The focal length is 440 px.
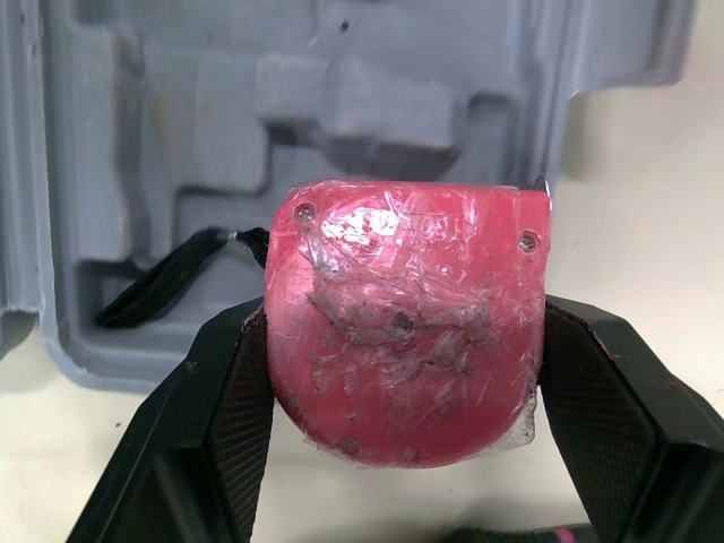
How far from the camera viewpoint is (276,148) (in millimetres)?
104

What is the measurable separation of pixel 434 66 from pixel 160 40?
6.3 centimetres

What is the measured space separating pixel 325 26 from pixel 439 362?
79mm

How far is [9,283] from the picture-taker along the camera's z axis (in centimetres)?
9.6

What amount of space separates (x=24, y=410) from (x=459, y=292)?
119 millimetres

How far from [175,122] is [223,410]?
0.231 feet

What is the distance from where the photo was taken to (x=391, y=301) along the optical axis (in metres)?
0.081

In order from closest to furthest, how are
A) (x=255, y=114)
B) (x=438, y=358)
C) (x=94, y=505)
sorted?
(x=94, y=505) → (x=438, y=358) → (x=255, y=114)

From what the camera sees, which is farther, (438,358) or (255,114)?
(255,114)

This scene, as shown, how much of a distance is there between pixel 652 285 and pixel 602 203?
0.029m

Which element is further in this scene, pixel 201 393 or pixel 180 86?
pixel 180 86

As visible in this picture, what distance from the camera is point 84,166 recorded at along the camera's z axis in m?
0.098

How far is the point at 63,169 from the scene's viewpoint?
0.096m

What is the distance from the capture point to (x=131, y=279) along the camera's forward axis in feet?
0.359

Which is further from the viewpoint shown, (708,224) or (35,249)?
(708,224)

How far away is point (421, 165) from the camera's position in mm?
108

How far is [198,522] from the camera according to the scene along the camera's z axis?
2.43 inches

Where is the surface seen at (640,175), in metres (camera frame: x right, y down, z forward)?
(0.073, -0.026, 0.116)

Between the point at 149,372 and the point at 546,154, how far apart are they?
10.4cm

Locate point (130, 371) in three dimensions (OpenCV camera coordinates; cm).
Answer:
(-5.5, 2.2, 10.1)

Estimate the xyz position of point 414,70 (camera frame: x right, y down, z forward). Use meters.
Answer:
(0.011, -0.047, 0.101)

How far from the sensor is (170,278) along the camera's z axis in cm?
11.0

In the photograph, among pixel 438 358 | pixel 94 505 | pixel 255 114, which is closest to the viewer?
pixel 94 505
